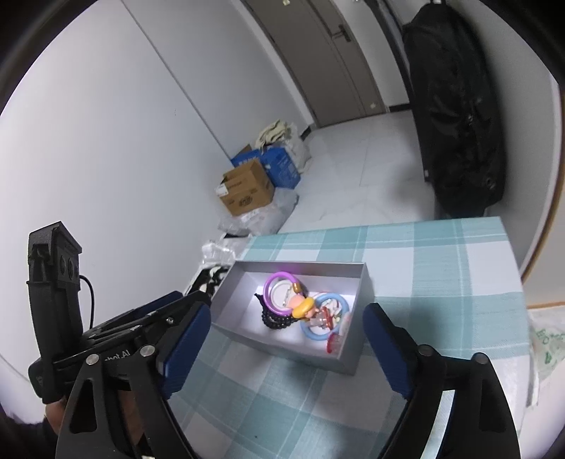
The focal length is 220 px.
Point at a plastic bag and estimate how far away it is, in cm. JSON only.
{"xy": [263, 220], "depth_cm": 111.2}
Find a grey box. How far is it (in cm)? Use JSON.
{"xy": [236, 309], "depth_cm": 29.2}
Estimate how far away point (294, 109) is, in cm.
205.4
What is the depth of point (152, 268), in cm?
90.9
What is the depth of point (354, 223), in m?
0.963
